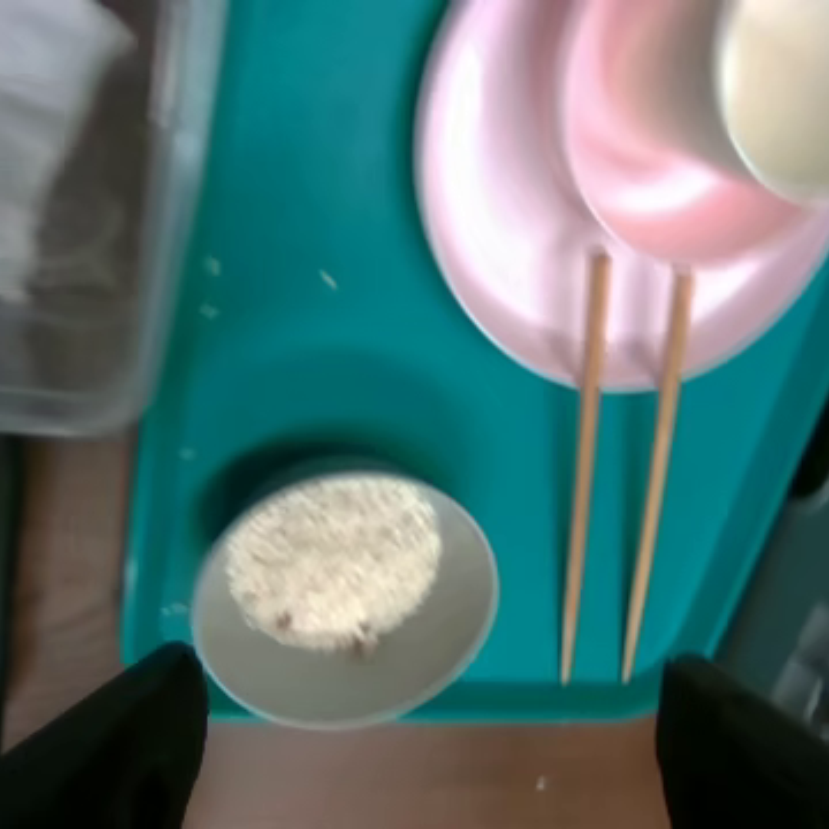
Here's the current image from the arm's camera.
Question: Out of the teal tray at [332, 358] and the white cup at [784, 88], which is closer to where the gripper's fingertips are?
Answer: the teal tray

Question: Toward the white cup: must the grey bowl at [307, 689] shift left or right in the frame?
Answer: right

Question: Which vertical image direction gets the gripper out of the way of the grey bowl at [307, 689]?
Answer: up

